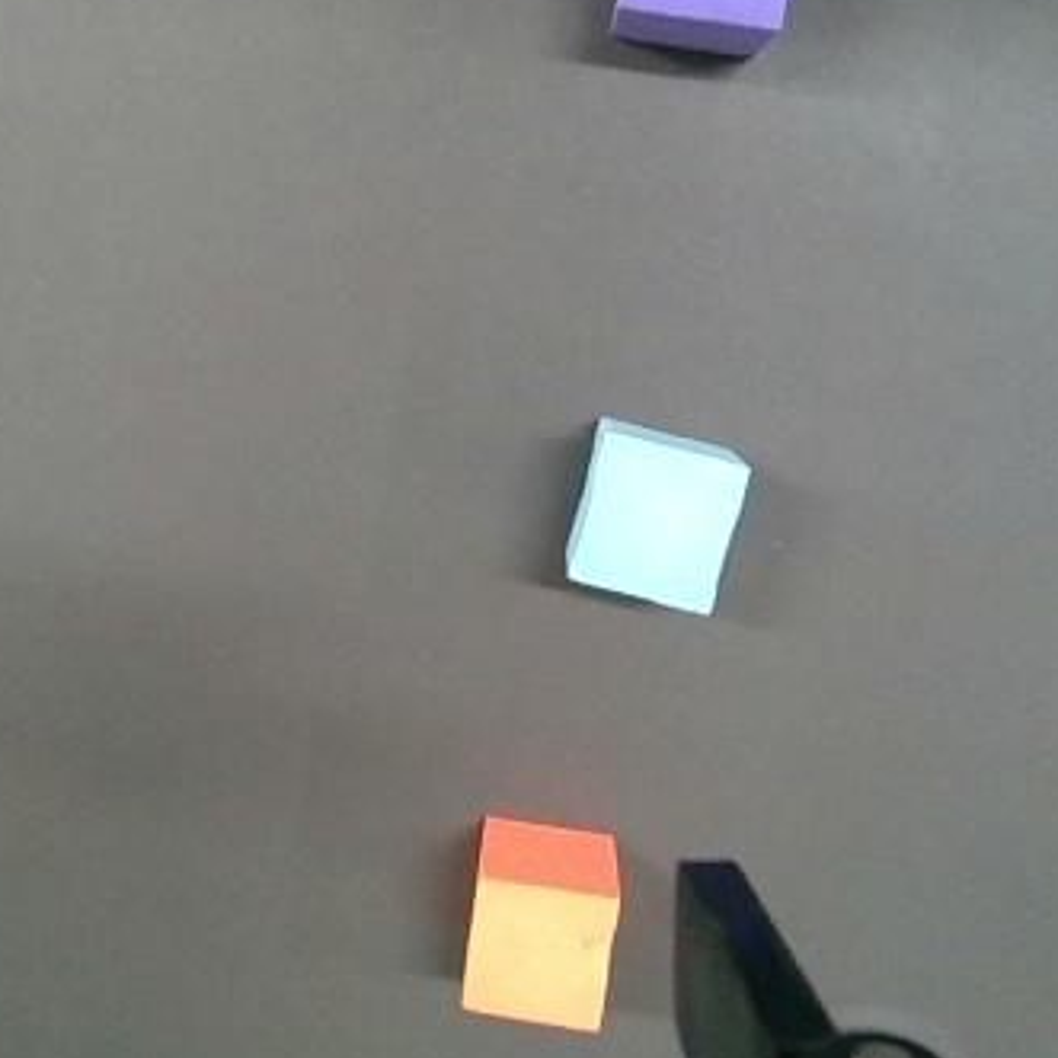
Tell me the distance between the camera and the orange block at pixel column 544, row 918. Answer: 521 mm
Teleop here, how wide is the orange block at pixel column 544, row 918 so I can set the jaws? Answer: 61 mm
